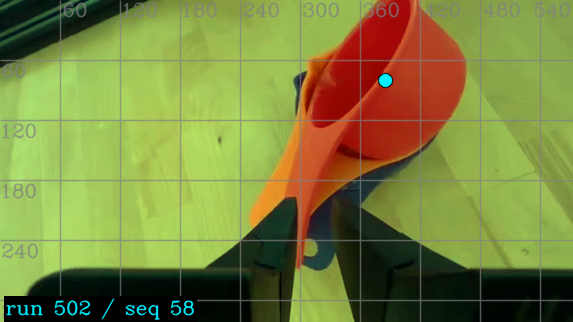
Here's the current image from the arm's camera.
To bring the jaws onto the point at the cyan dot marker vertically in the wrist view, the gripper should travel 0.047 metres up.
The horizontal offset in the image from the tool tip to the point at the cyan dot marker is 0.028 metres right.
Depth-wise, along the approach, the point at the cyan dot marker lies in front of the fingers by 0.021 metres.
